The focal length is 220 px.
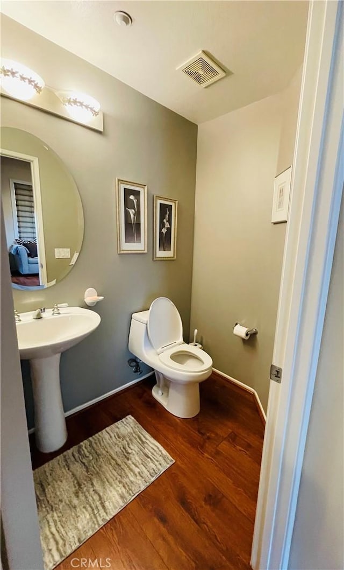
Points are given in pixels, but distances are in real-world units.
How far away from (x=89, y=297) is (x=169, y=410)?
1.08 meters

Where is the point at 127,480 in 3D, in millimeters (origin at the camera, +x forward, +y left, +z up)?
(1267, 250, -1101)

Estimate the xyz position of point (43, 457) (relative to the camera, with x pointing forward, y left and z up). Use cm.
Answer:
(138, 79, -106)

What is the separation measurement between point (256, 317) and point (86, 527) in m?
1.64

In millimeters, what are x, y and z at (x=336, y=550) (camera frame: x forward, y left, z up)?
(626, -460, -741)

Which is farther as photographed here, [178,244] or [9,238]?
[178,244]

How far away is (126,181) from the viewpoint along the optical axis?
1.74 meters

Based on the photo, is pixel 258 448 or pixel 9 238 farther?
pixel 258 448

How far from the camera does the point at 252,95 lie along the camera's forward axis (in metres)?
1.67

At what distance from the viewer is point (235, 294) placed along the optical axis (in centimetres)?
206

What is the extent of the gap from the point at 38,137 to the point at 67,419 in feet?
6.24

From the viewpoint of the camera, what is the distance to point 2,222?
471 mm

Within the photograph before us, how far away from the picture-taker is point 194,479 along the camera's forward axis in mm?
1282

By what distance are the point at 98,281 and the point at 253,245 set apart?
1.29m

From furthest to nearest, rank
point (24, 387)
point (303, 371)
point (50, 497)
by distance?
point (24, 387), point (50, 497), point (303, 371)

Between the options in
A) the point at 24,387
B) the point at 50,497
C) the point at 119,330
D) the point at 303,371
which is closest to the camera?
the point at 303,371

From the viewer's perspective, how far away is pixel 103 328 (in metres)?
1.80

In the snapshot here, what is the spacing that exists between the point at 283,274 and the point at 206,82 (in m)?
1.62

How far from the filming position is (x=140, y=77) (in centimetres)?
154

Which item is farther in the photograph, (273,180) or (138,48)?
(273,180)

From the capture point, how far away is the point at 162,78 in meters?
1.54

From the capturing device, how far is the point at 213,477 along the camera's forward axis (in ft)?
4.25

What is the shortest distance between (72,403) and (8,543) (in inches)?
50.7
